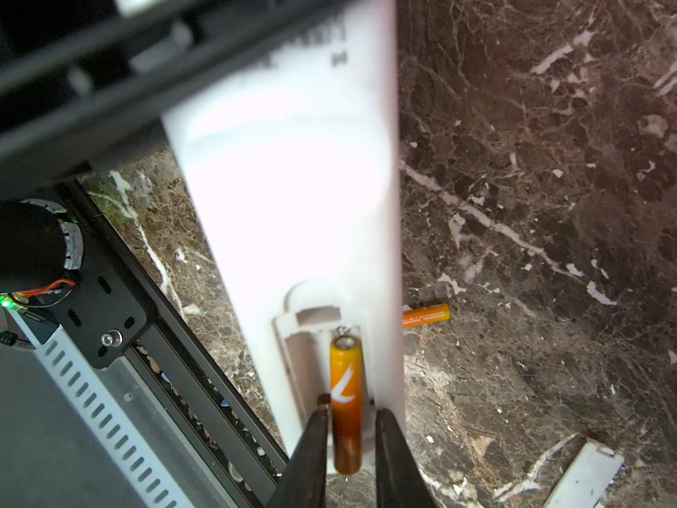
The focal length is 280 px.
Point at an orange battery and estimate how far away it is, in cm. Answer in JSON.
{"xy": [345, 348], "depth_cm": 8.3}
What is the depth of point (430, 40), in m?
0.191
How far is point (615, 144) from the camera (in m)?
0.180
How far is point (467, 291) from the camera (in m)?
0.199
